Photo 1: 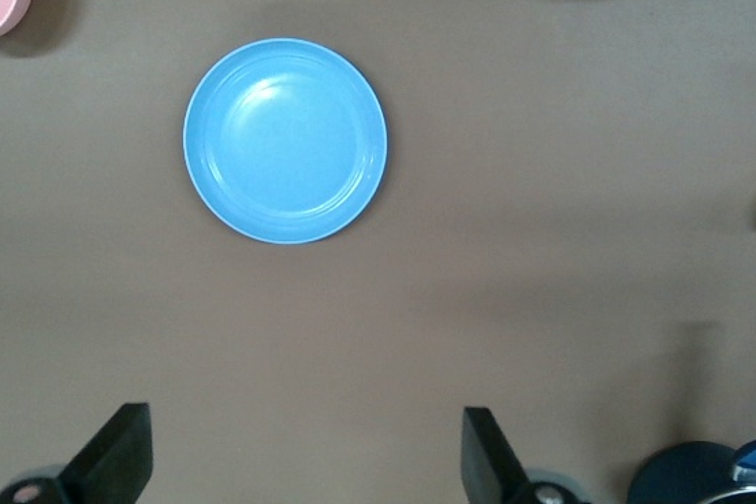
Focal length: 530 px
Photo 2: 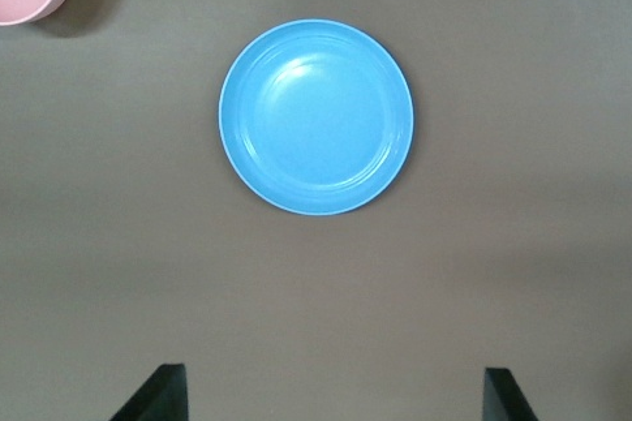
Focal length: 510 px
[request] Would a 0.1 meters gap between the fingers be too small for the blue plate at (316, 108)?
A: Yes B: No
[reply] A
